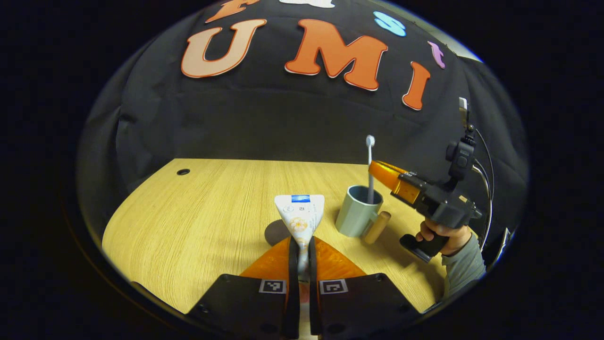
Q: depth of the toothpaste at pixel (302, 212)
A: 12.6 centimeters
Q: depth of the counter at pixel (197, 222)
A: 25.0 centimeters
Q: depth of the cup at pixel (356, 209)
A: 25.2 centimeters
Q: depth of point (367, 258)
A: 22.4 centimeters
Q: depth of point (189, 211)
A: 27.2 centimeters
Q: depth of point (349, 246)
A: 25.5 centimeters
Q: Point (334, 159) vs point (320, 258): how much deeper into the scene is the first?
A: 65.3 centimeters
Q: I need to know which of point (331, 93) and point (231, 186) is farther from the camera.
A: point (331, 93)
